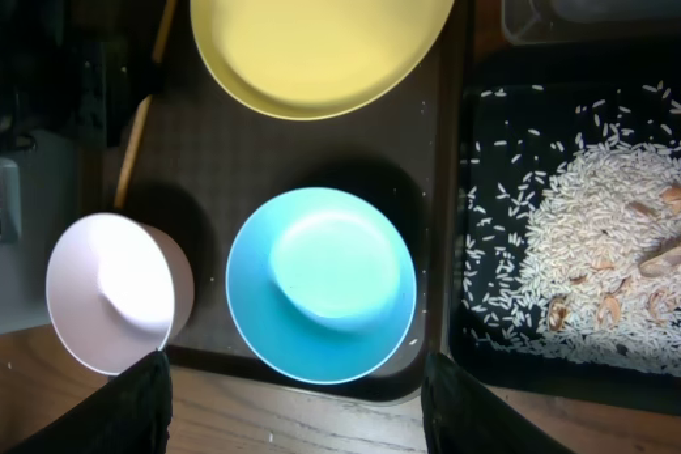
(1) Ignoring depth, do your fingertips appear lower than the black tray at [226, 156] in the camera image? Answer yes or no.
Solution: yes
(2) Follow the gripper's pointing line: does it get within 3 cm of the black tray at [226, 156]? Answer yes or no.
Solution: no
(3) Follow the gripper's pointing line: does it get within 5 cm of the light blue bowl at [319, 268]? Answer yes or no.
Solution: no
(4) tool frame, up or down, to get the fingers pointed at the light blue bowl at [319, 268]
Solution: down
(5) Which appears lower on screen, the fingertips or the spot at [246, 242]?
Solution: the fingertips
